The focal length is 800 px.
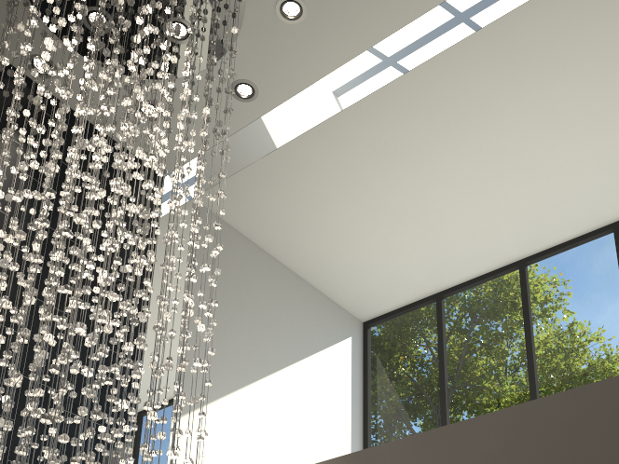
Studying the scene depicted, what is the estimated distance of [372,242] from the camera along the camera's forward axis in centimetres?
724

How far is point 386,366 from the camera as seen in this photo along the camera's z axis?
7769 mm

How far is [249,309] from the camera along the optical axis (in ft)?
22.6

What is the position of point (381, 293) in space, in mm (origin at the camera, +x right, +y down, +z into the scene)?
(687, 566, 7837)

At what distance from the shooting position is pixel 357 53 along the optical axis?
5740 mm

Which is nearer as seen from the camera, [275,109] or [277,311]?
[275,109]

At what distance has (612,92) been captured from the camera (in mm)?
5874

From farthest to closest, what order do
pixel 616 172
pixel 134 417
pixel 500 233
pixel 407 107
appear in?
1. pixel 500 233
2. pixel 616 172
3. pixel 407 107
4. pixel 134 417

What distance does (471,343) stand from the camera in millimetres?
7245

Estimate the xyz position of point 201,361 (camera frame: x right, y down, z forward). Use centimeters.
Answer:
(-50, 58, 373)

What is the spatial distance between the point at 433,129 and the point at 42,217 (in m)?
3.08

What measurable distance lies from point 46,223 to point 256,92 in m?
2.69

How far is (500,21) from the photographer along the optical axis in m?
5.50

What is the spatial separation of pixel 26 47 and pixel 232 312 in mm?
2697

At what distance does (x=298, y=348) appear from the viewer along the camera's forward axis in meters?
7.21

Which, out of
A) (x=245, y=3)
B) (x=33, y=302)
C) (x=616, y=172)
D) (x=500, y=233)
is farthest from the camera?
(x=500, y=233)

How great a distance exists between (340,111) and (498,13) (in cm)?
132

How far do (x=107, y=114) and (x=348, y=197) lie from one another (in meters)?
2.72

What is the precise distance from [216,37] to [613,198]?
340 centimetres

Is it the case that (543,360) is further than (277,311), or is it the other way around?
(277,311)

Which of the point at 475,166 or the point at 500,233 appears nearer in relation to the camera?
the point at 475,166

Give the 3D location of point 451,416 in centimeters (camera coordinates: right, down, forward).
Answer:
(125, 158, 695)

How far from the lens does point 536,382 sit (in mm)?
6569
